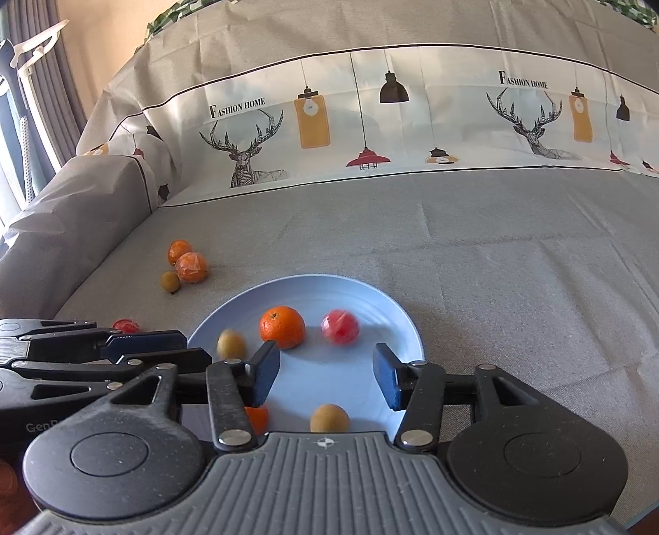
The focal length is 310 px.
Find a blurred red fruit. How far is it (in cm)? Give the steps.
Pixel: (340, 326)
Edges: (321, 327), (359, 327)
Span in pixels = 359 − 321 = 38 px
Real span ≈ 3.0 cm
Distance from the camera = focal length × real span / span in pixels = 310 × 3.0 / 38 = 24.5 cm
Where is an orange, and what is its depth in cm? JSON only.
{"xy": [282, 326], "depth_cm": 24.4}
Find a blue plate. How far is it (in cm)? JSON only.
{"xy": [402, 329], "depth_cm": 23.0}
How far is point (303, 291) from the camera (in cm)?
28.9
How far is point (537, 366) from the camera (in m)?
0.193
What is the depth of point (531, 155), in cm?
46.0
